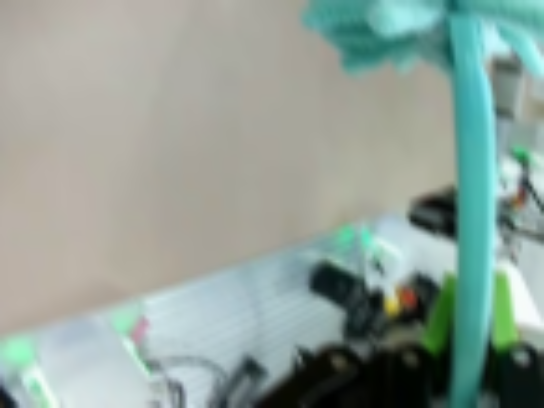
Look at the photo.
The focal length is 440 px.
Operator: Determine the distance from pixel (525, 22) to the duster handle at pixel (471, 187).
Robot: 1.8 inches
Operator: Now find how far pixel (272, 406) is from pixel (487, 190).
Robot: 2.8 inches
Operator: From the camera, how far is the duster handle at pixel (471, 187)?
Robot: 3.8 inches
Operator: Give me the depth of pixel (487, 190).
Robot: 3.8 inches
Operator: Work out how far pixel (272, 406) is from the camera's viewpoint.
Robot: 3.5 inches
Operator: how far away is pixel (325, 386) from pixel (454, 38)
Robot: 3.6 inches
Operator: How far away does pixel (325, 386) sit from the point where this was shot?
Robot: 3.6 inches
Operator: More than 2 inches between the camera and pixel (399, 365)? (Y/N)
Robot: Y
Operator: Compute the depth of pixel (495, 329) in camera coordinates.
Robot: 4.0 inches
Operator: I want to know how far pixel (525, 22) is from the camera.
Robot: 3.6 inches
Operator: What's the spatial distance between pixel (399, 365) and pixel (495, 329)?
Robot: 1.2 inches
